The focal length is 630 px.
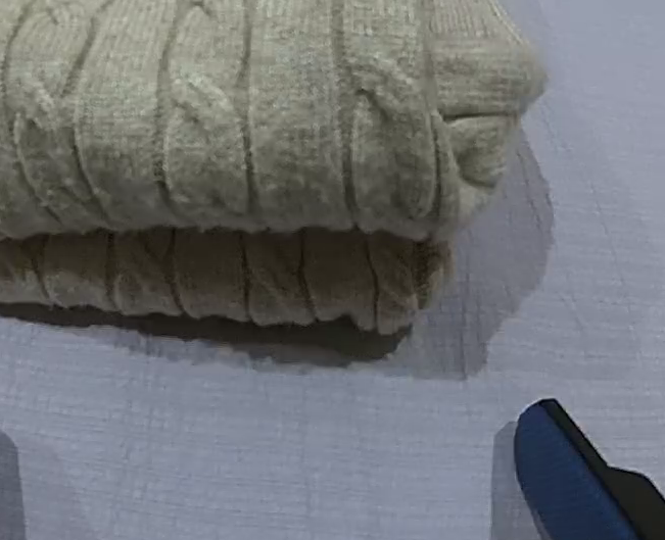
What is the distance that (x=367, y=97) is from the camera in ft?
0.268

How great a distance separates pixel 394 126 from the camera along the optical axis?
82mm

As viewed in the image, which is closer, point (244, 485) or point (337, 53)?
point (337, 53)

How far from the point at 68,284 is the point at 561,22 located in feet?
0.590

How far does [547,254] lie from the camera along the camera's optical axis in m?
0.142

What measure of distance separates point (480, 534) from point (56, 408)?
0.083 metres

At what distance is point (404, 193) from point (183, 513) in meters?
0.066

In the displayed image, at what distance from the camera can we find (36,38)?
8.8 centimetres

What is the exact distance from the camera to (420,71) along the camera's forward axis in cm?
8.1

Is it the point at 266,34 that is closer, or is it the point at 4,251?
the point at 266,34

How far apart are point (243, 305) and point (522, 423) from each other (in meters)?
0.056

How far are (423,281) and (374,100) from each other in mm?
41

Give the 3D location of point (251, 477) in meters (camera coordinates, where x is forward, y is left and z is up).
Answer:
(0.108, 0.014, -0.037)

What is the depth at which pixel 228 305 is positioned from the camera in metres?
0.115

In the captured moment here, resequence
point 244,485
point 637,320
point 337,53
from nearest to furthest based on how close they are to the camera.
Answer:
point 337,53
point 244,485
point 637,320

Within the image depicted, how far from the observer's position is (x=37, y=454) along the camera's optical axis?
0.344ft

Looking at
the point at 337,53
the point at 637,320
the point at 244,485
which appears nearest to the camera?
the point at 337,53

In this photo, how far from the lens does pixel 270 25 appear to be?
85 millimetres

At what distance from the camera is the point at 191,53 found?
8.6 cm

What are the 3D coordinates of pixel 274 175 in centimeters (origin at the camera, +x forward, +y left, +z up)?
(8.6, 0.8, 1.3)

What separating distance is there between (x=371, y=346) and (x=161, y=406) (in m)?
0.043

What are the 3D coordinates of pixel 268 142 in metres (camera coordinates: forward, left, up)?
(0.084, 0.009, 0.017)

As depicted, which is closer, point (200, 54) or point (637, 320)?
point (200, 54)
